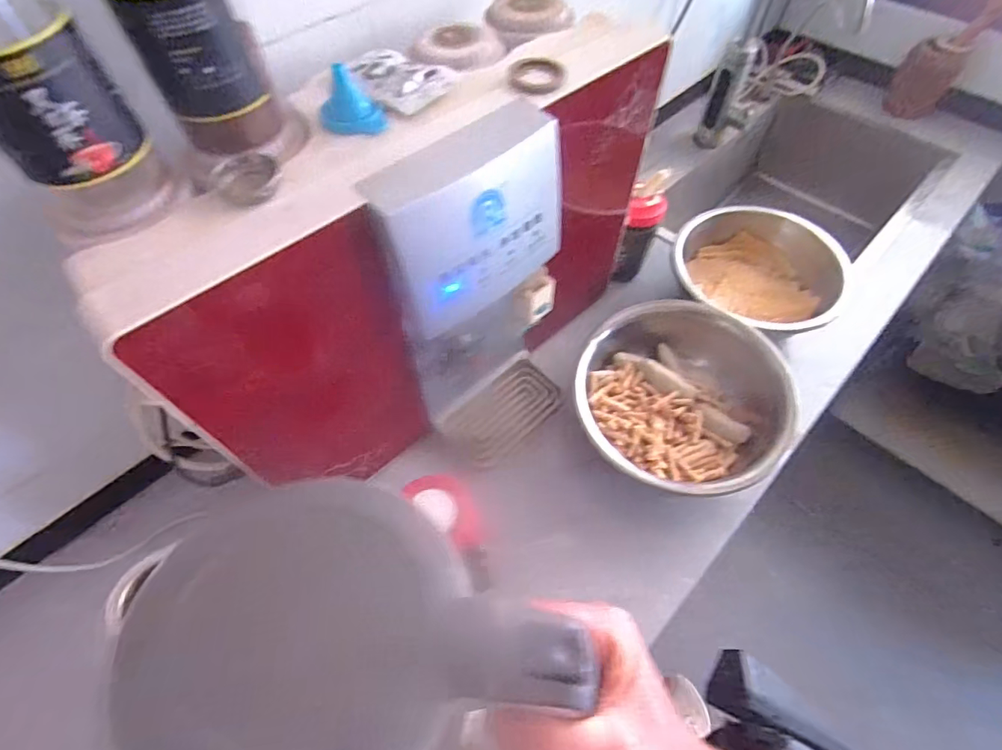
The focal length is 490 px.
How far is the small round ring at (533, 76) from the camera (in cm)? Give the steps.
Endpoints: (507, 76), (565, 76)
Actual span: about 5.4 cm
Apparent span = 565 - 507 = 58 px
Depth = focal length * actual span / apparent span = 490 * 5.4 / 58 = 45.6 cm
